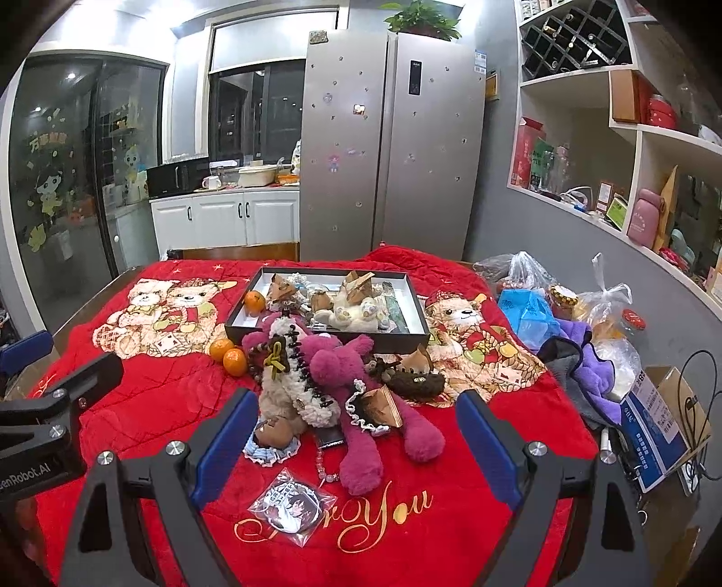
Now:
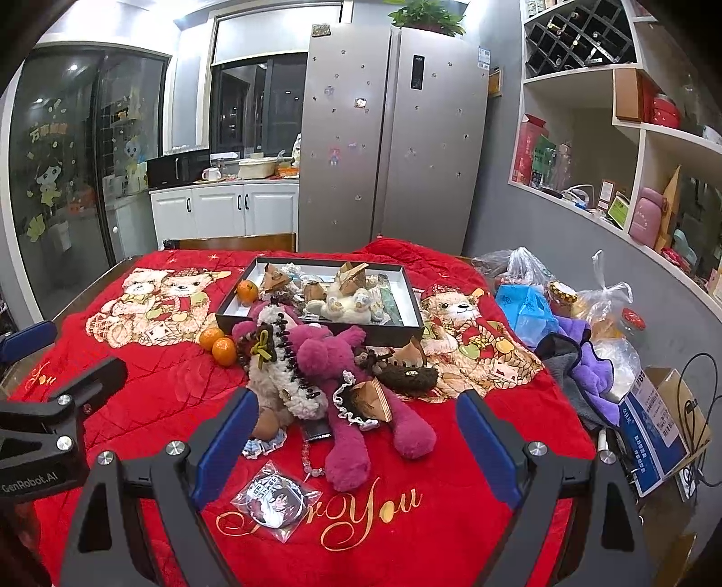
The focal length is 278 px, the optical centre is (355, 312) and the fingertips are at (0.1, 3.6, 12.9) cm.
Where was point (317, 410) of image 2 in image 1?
[330, 418]
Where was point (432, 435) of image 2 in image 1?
[440, 439]
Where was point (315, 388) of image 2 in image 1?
[328, 396]
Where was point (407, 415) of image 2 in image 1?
[417, 420]
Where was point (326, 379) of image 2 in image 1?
[338, 387]
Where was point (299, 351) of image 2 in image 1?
[312, 362]
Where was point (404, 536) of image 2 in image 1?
[416, 537]
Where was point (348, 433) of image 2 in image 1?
[361, 439]
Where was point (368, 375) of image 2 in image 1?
[377, 383]
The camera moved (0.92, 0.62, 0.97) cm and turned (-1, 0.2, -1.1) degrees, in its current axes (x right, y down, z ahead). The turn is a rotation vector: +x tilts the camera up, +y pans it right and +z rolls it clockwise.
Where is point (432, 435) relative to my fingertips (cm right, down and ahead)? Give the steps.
Same point in image 1: (440, 439)
Lens distortion: too large to triangulate
Depth ≈ 25.8 cm
Right of the camera ≈ 7.9 cm
Down from the camera ≈ 12.7 cm
Offset = (right, down, depth) − fingertips = (7.9, 12.7, 25.8) − (0.1, 3.6, 12.9) = (7.8, 9.1, 12.9) cm
Between the fingers? no
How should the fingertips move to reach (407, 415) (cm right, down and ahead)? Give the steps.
Same point in image 1: (417, 420)
Lens distortion: small
Corrected for the turn = (417, 420) rotated by (1, -0.2, 1.1) degrees = (414, 416)
Disparity in x = 414 − 407 = 7 px, too small to triangulate
Depth ≈ 28.4 cm
Right of the camera ≈ 5.7 cm
Down from the camera ≈ 11.3 cm
Offset = (right, down, depth) − fingertips = (5.7, 11.3, 28.4) − (0.1, 3.6, 12.9) = (5.6, 7.7, 15.5) cm
Between the fingers? no
